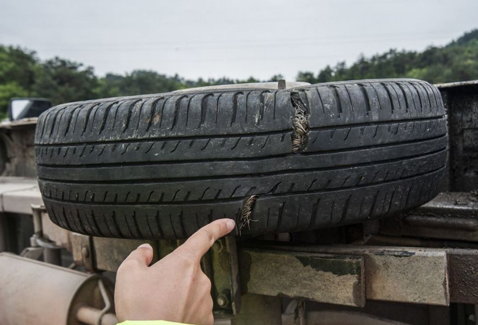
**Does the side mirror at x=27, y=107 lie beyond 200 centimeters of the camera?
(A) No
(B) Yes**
(B) Yes

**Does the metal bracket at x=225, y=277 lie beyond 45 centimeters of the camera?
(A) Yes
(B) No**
(A) Yes

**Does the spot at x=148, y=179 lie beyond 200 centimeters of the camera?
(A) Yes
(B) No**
(B) No

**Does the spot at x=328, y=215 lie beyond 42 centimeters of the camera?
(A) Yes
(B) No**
(A) Yes

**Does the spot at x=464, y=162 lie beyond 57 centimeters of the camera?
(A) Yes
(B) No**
(A) Yes

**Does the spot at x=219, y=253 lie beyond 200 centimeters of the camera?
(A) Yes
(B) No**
(B) No

